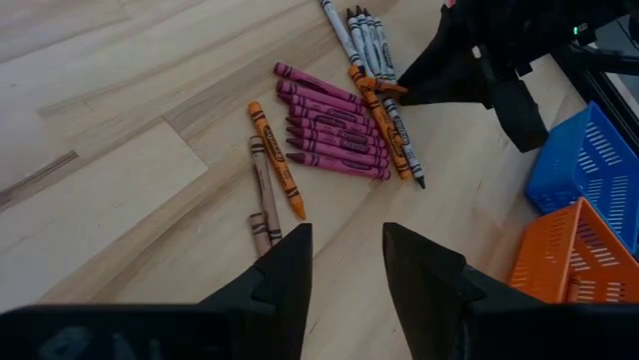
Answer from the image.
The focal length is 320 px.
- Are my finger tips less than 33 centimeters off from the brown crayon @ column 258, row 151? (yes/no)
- yes
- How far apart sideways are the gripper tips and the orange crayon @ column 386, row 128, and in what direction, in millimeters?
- right 47 millimeters
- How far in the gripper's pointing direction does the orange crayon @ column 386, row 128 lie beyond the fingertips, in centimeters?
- 19.0 centimeters
